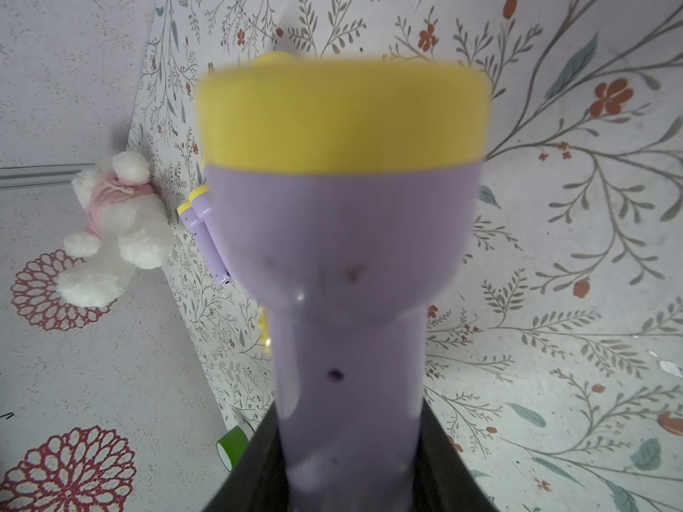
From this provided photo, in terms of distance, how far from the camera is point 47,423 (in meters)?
0.583

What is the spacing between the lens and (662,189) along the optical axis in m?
0.132

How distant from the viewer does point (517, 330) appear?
7.65 inches

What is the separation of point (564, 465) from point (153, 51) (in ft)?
2.169

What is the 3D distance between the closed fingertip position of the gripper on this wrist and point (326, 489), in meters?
0.027

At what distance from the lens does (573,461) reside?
193 mm

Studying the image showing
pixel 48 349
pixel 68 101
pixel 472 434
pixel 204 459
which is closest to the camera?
pixel 472 434

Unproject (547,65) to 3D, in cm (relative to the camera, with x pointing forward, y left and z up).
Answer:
(14.7, -11.0, 9.4)

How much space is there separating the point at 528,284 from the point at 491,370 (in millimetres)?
73

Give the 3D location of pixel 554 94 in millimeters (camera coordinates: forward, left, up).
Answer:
(148, -115, 81)

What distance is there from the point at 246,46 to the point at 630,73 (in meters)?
0.313

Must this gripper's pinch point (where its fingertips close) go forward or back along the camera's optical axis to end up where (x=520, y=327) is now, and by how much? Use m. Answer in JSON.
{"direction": "forward", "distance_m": 0.097}

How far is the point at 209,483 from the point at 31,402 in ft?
1.330

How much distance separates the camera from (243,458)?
6.9 cm

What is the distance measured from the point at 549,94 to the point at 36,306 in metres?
0.893

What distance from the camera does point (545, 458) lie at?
8.11 inches

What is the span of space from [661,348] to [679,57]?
13.2 centimetres

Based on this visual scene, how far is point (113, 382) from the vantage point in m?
0.660

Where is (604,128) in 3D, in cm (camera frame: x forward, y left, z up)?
(13.9, -13.3, 6.0)

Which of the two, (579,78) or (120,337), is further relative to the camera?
(120,337)

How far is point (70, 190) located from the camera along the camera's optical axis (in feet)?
2.301

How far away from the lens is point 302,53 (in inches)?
9.89

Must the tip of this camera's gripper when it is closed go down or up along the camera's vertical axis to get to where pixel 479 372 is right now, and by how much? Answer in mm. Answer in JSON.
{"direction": "down", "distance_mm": 36}

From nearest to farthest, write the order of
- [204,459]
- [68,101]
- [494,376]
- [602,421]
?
[602,421]
[494,376]
[68,101]
[204,459]

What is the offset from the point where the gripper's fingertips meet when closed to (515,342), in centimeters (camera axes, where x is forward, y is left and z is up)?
(10.2, -11.9, -0.8)

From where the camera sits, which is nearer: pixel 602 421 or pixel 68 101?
pixel 602 421

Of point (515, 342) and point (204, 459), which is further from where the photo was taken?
point (204, 459)
